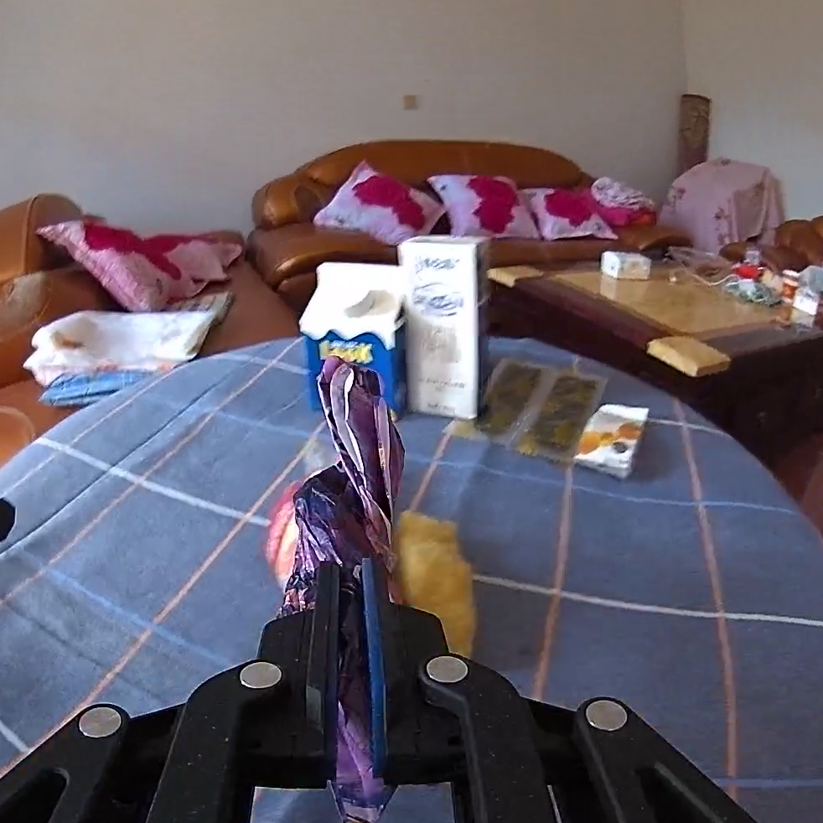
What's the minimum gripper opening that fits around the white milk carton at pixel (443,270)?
2 inches
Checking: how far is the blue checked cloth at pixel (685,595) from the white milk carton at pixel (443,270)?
10 inches
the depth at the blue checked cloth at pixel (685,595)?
8 inches
